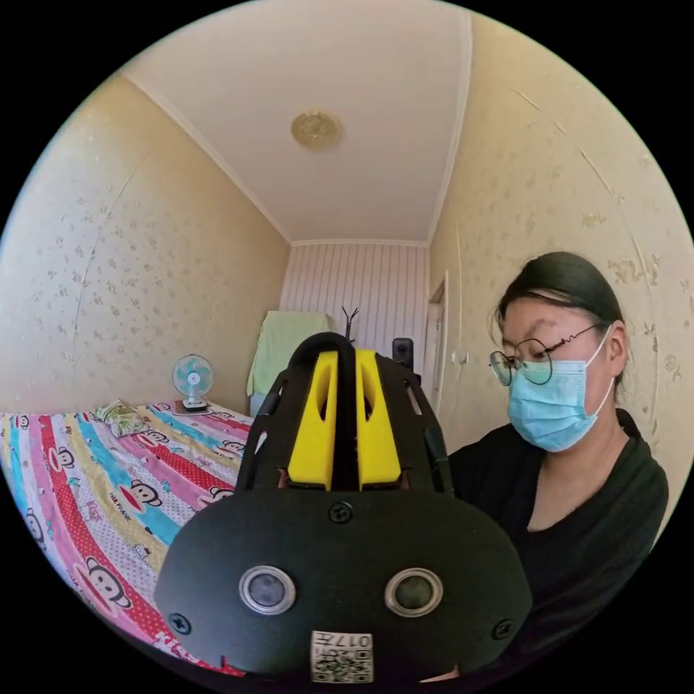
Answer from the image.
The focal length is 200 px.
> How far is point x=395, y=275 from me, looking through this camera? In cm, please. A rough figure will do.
I'd estimate 266 centimetres.
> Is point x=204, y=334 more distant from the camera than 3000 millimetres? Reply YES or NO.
NO
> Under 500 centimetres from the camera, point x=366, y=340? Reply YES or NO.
YES
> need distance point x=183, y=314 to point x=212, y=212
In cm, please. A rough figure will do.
106 centimetres
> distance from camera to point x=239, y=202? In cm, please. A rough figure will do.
About 173 centimetres.
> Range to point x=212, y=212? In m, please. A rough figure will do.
It's about 1.46 metres away.
